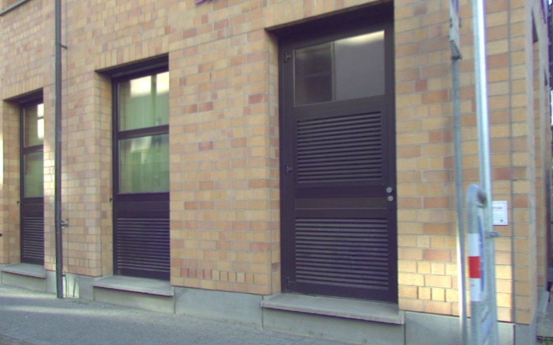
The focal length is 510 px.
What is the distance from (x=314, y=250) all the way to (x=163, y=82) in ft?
11.5

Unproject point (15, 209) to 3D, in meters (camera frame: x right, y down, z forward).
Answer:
(-5.10, 0.69, 9.25)

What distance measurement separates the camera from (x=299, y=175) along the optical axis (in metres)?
6.24

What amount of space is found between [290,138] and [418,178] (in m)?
1.67

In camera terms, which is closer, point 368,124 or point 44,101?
point 368,124

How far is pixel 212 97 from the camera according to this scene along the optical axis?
21.2ft

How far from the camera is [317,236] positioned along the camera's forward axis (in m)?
6.10

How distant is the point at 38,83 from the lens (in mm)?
8398

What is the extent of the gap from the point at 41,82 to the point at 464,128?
6.78 meters

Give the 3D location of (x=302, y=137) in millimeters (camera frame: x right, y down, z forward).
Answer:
(298, -406, 6250)

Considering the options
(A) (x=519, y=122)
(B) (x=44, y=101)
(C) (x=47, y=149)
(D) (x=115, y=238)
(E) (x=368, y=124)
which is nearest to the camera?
(A) (x=519, y=122)

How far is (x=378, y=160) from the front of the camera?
229 inches

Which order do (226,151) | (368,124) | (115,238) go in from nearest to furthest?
(368,124)
(226,151)
(115,238)

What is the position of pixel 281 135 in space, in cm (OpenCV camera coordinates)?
(5, -44, 641)

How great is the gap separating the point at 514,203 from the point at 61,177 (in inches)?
246

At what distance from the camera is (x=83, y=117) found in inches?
300

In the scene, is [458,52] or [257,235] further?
[257,235]

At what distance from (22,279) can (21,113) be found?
10.5ft

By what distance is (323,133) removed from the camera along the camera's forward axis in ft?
20.2

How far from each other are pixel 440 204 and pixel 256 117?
2.26m

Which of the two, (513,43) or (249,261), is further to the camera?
(249,261)

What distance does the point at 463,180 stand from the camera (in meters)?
5.06

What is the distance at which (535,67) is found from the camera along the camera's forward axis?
16.3 ft
